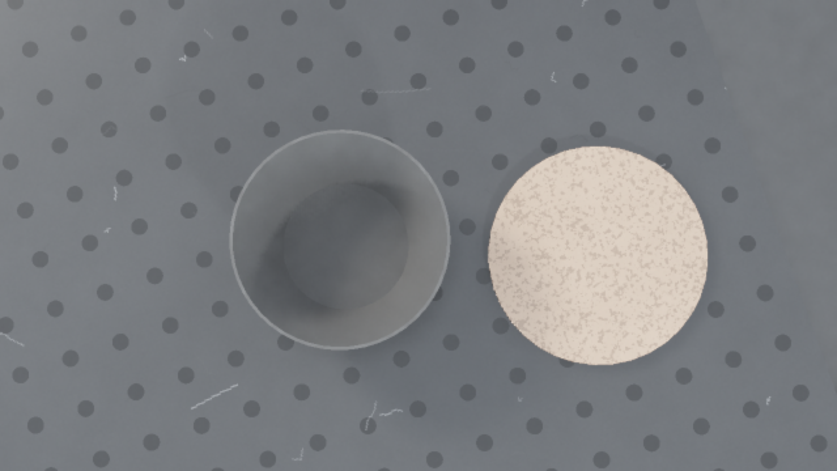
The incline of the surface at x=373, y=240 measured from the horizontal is 0 degrees.
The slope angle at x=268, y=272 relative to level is 64 degrees.
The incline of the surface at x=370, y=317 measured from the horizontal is 63 degrees.
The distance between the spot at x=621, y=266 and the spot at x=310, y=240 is 0.146 meters.
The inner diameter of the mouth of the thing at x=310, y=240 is 0.094 meters.
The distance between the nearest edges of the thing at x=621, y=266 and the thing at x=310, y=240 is 0.032 meters.
